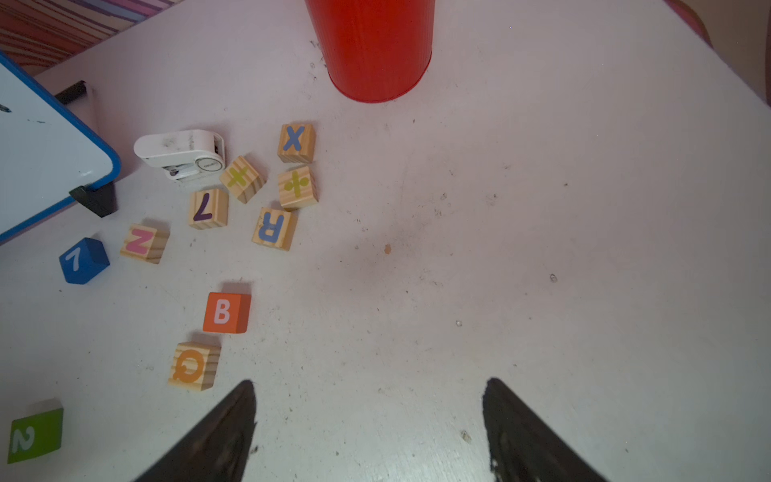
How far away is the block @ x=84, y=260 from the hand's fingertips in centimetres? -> 31.6 centimeters
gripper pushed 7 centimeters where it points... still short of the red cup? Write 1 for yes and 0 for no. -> 1
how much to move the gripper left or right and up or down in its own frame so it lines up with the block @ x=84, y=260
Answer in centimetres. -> 27.3 centimeters left / 4.0 centimeters down
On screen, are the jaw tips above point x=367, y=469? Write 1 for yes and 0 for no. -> 1
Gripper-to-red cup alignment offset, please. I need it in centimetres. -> 0.0 centimeters right / 12.5 centimeters up
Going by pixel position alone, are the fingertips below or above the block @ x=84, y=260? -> below
